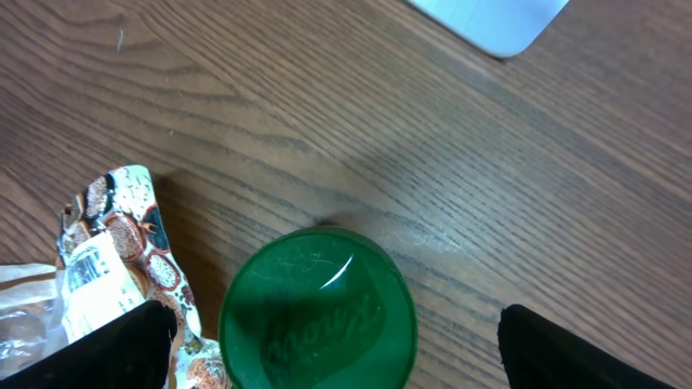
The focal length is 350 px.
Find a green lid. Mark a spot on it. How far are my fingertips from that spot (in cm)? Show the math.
Where the fingertips would meet: pixel (342, 321), depth ≈ 9.5 cm
Green lid: pixel (318, 331), depth ≈ 11.2 cm
Forward = object depth − fingertip depth = 11.2 − 9.5 = 1.7 cm
Right of the fingertips ≈ -0.8 cm
Down from the fingertips ≈ 0.9 cm
Total distance = √(forward² + right² + down²) = √(1.7² + (-0.8)² + 0.9²) = 2.1 cm
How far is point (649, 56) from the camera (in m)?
0.198
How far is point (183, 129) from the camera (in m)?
0.211
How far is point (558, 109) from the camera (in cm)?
19.8
